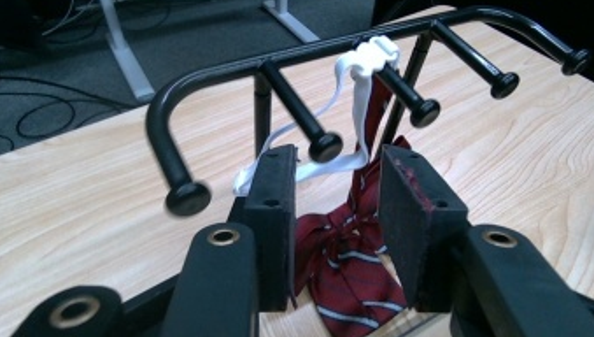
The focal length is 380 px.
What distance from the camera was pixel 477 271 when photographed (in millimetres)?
64

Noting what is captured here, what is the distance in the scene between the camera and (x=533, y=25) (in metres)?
0.183

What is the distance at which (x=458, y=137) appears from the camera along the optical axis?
406 mm

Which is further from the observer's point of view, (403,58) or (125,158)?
(403,58)

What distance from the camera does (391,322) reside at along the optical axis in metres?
0.269

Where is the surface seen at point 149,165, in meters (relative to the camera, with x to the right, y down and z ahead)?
(-0.137, -0.003, 0.356)

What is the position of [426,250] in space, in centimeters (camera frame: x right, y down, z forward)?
(2.6, 1.6, 7.5)

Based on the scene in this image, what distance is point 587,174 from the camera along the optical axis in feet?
1.251

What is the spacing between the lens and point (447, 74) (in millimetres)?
481

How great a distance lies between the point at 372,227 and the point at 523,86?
33.9 cm

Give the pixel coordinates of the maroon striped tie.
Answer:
(342, 257)

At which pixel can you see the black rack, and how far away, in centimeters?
(219, 78), 14.5 centimeters

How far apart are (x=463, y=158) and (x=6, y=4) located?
4.683 feet

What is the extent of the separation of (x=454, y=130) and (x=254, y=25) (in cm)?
153.8

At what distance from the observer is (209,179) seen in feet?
1.147

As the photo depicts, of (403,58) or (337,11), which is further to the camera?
(337,11)

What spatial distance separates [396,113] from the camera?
0.755ft

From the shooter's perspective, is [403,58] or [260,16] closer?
[403,58]

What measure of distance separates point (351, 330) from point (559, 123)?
14.07 inches

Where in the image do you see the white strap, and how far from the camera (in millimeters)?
[361, 111], 173 millimeters
